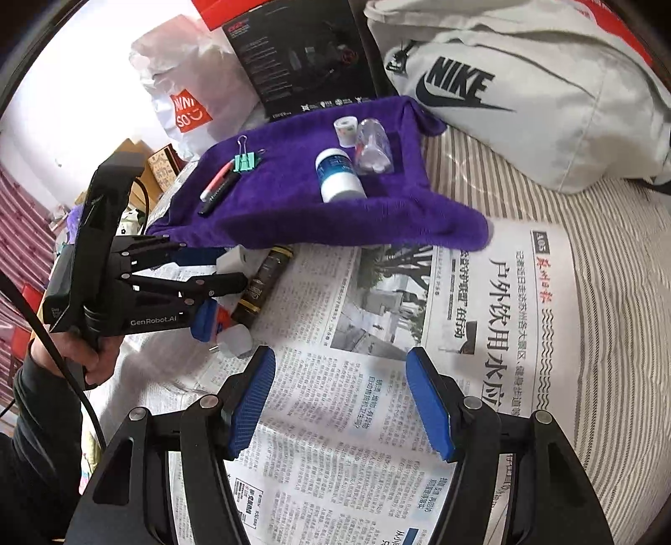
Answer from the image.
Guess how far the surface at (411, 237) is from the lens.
18.8 centimetres, roughly.
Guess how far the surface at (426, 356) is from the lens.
10.3 centimetres, roughly.
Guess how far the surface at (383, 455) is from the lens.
11.7 centimetres, roughly.
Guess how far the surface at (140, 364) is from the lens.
20.9 centimetres, roughly.
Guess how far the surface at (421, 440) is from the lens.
12.3 centimetres, roughly.
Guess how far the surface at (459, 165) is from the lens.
22.8 centimetres, roughly.
